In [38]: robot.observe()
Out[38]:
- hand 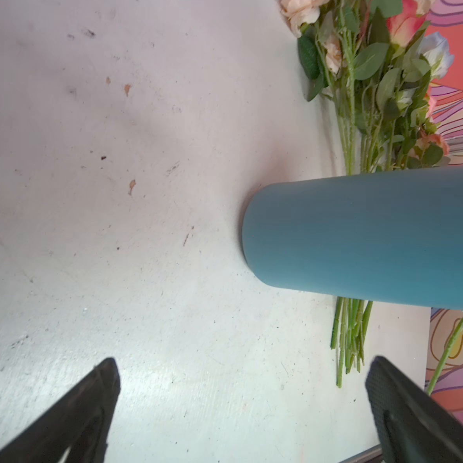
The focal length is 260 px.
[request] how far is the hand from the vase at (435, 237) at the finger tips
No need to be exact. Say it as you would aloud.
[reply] five inches
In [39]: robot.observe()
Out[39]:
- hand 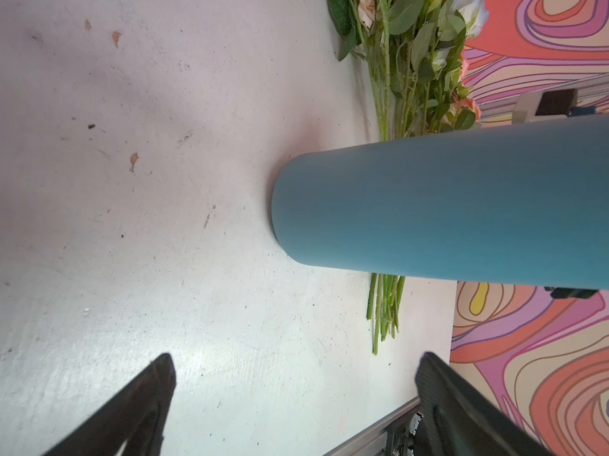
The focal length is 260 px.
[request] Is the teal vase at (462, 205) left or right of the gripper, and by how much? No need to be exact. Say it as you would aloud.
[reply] three inches right
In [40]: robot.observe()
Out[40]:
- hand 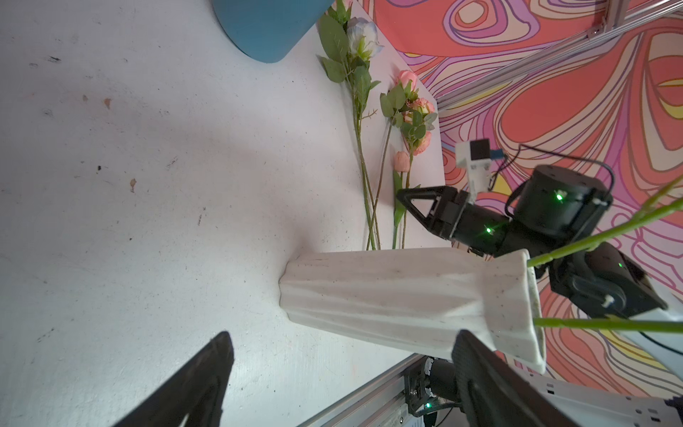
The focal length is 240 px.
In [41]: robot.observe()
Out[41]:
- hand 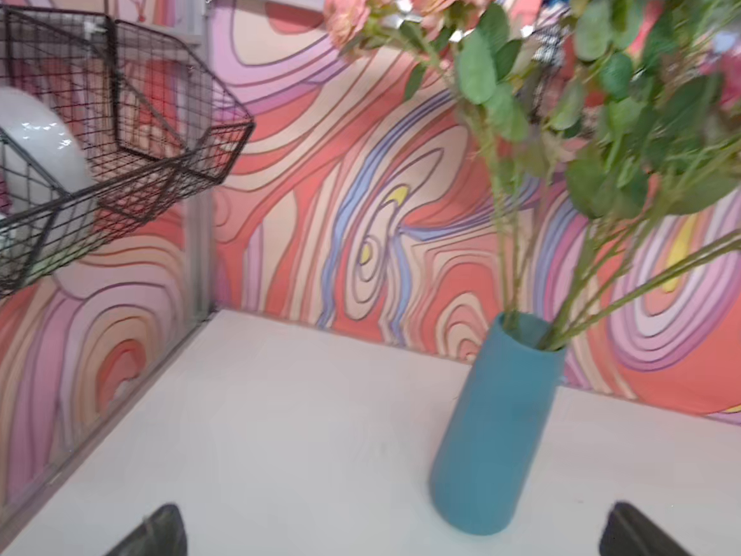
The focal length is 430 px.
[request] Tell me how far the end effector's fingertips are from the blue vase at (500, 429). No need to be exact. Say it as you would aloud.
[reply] thirteen inches
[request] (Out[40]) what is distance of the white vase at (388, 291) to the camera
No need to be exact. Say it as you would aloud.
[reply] seven inches
